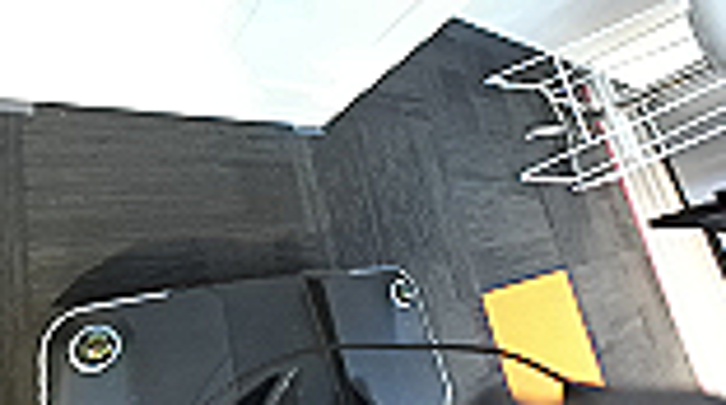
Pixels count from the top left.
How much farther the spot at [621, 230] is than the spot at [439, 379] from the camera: one hundred fifty-three centimetres.
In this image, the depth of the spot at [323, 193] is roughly one hundred seventeen centimetres.
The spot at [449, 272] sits one hundred thirty-eight centimetres from the camera.
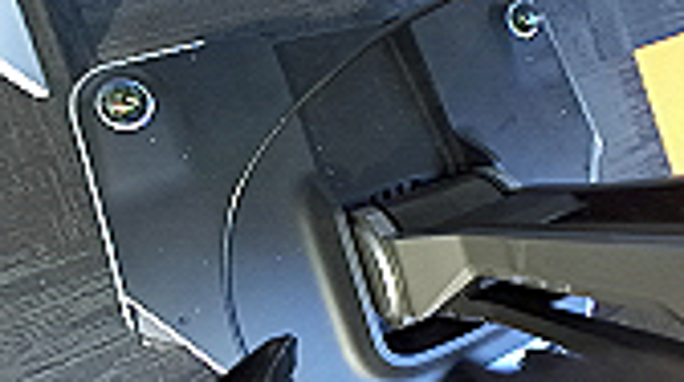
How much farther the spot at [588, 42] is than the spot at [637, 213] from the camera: seventy centimetres.
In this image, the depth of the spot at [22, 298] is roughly fifty-seven centimetres.
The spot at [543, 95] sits fifty-three centimetres from the camera.
